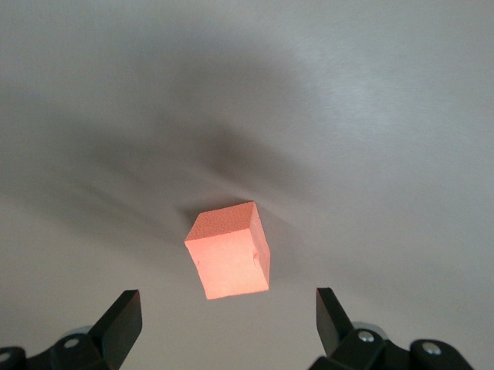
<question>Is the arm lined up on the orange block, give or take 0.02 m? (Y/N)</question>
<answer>Y.</answer>
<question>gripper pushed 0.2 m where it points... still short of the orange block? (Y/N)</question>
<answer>N.</answer>
